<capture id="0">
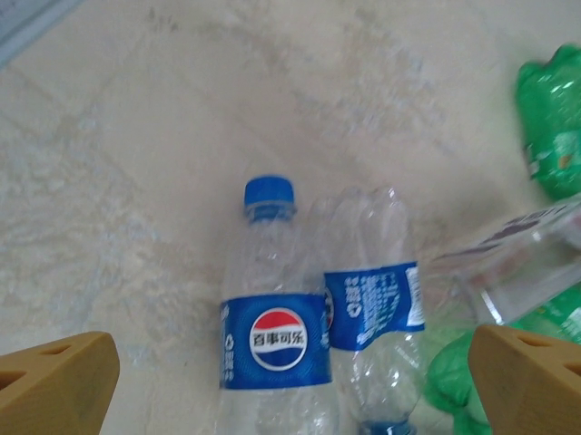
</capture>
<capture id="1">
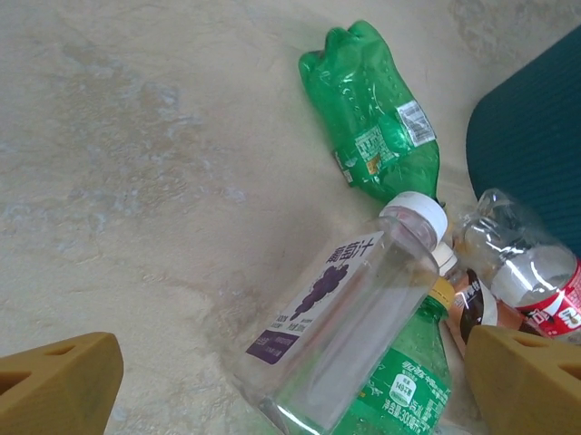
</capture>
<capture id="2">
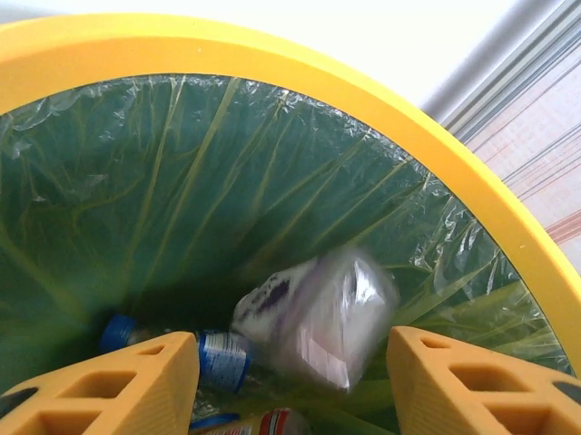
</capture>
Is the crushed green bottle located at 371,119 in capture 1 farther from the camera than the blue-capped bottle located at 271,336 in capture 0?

Yes.

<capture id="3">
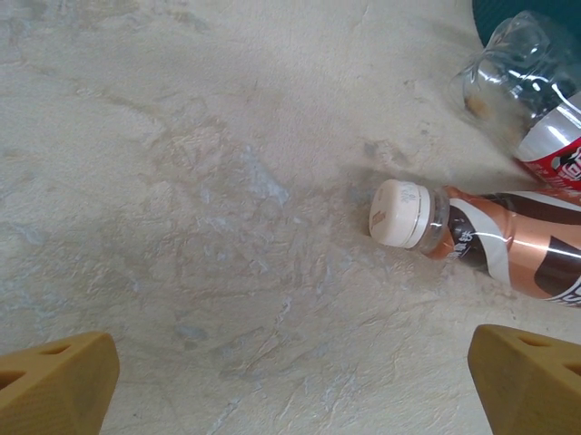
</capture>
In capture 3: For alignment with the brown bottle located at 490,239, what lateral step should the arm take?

Right 0.091 metres.

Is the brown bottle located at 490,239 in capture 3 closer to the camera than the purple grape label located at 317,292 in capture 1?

Yes.

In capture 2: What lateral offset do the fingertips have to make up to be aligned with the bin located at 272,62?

Left 0.008 metres.

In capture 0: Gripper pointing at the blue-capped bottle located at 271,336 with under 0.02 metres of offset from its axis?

No.

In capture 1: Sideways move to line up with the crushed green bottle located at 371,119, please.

Right 0.056 metres.

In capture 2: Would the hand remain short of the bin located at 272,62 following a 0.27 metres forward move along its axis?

No.

